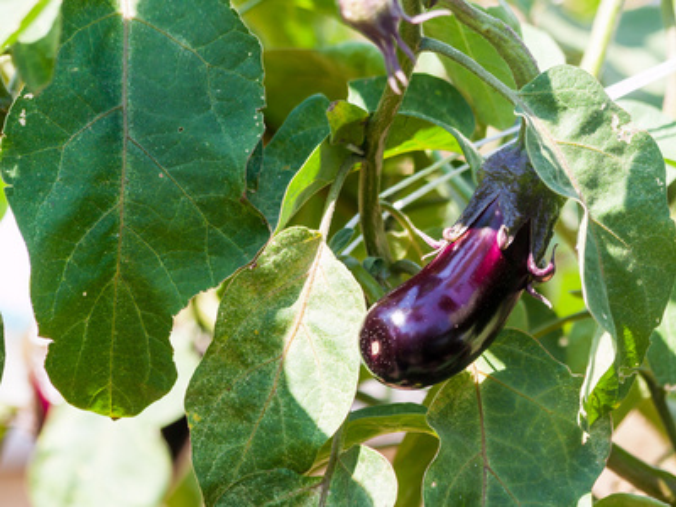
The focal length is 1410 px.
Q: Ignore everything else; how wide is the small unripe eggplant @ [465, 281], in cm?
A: From the image, the width of the small unripe eggplant @ [465, 281] is estimated at 3.9 cm.
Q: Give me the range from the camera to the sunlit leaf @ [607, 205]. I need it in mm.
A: From the lens, the sunlit leaf @ [607, 205] is about 596 mm away.
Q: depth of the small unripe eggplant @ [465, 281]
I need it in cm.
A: From the lens, the small unripe eggplant @ [465, 281] is about 59.7 cm away.
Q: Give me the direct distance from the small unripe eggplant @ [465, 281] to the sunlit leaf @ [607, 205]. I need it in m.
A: The actual distance between the small unripe eggplant @ [465, 281] and the sunlit leaf @ [607, 205] is close to 0.068 m.
